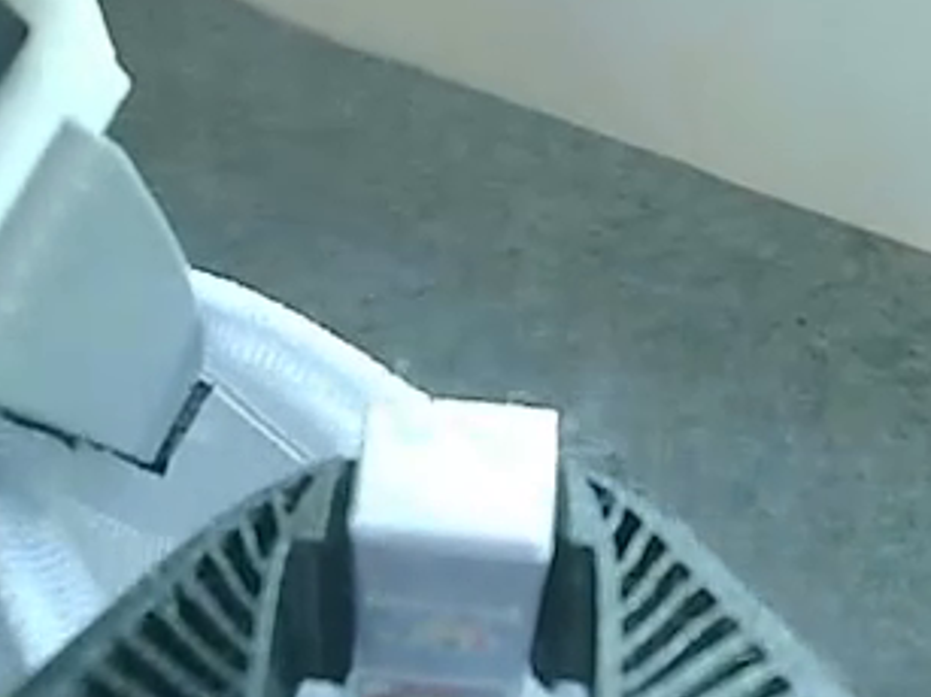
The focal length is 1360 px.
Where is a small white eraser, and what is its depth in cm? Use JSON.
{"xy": [453, 519], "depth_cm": 11.0}
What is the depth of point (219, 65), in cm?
63.3
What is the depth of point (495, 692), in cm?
12.0
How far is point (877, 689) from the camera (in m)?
0.340
